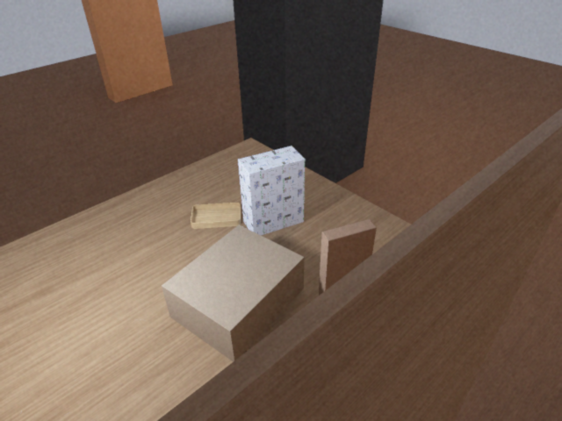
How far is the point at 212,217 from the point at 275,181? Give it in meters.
0.235
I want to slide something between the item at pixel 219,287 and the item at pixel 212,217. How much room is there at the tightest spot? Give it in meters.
0.113
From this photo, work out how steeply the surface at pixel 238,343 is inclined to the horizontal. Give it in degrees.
90
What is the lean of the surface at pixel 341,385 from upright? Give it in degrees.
0
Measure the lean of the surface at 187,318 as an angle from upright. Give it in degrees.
0
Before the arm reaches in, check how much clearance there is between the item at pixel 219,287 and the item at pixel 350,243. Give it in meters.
0.035
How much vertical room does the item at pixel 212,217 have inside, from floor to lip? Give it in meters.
0.017
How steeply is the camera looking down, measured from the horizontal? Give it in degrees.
38
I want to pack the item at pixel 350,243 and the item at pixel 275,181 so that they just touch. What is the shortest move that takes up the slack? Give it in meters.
0.234
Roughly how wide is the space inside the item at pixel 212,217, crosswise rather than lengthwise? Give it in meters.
0.077
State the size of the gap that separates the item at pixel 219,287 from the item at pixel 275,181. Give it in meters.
0.069
